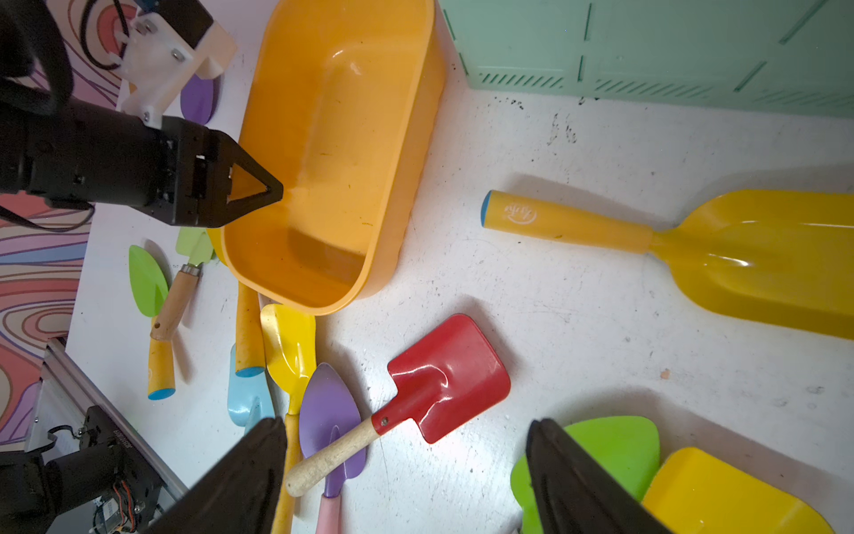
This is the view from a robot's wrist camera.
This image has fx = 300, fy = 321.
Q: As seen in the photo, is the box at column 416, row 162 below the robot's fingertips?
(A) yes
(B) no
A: B
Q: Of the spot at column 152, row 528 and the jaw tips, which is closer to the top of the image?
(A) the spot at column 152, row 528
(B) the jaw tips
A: B
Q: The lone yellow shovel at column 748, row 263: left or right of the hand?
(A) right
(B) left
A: A
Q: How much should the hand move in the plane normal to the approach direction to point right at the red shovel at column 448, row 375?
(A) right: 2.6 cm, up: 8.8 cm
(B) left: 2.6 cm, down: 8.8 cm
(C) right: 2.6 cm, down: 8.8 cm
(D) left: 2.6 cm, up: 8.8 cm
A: C
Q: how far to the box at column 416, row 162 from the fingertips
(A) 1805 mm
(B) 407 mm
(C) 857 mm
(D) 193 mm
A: D
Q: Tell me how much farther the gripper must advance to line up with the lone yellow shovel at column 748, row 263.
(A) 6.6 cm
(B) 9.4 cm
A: B
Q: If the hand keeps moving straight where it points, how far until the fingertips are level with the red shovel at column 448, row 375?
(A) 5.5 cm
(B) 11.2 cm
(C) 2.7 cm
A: B
